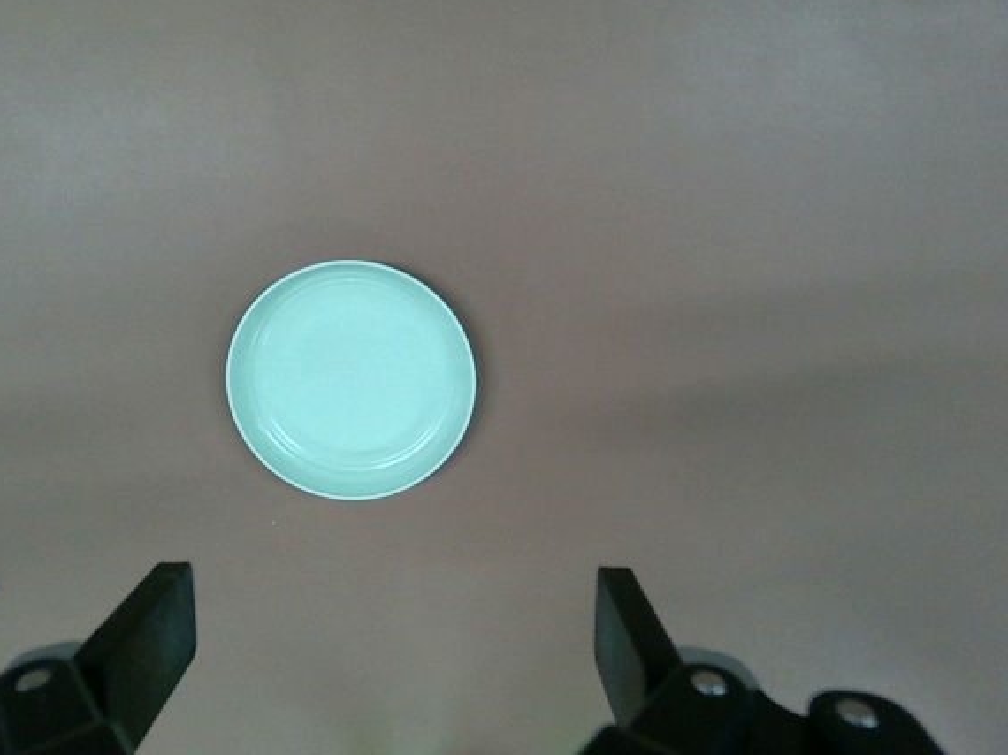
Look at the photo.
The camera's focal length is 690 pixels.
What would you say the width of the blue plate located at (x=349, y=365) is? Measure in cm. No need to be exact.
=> 20 centimetres wide.
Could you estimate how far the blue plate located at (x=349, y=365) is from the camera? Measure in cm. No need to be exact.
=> Approximately 56 centimetres.
